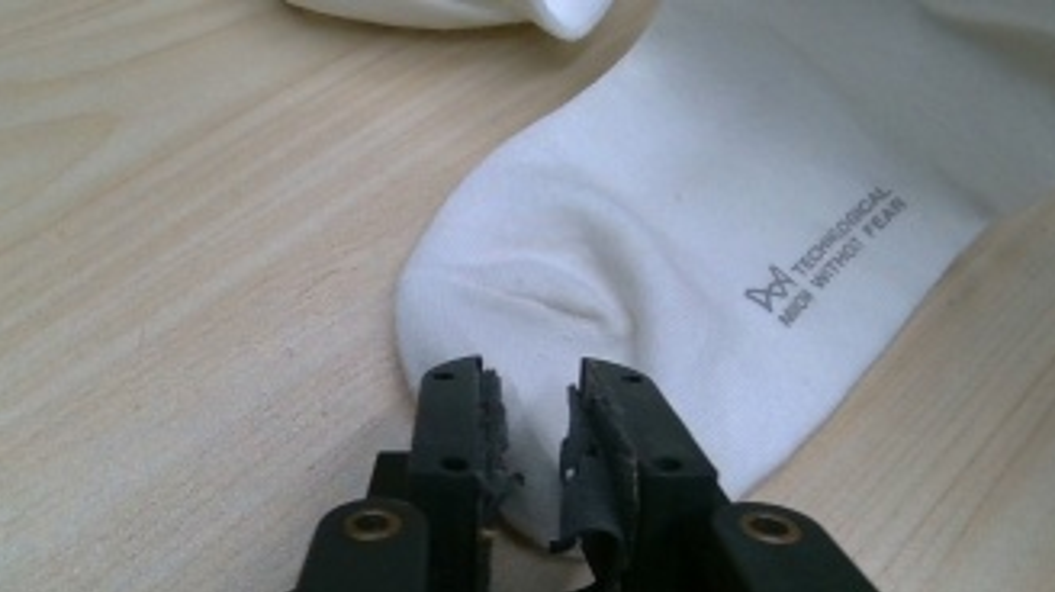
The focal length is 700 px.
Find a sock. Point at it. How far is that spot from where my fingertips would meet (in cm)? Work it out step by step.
Where the fingertips would meet: pixel (532, 432), depth ≈ 11.4 cm
Sock: pixel (712, 230), depth ≈ 12.9 cm
Forward = object depth - fingertip depth = 12.9 - 11.4 = 1.5 cm
Right of the fingertips ≈ 3.5 cm
Down from the fingertips ≈ -3.6 cm
Straight-line distance = sqrt(forward^2 + right^2 + down^2) = sqrt(1.5^2 + 3.5^2 + (-3.6)^2) = 5.2 cm
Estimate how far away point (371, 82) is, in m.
0.153
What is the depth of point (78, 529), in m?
0.104
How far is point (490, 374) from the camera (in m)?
0.095
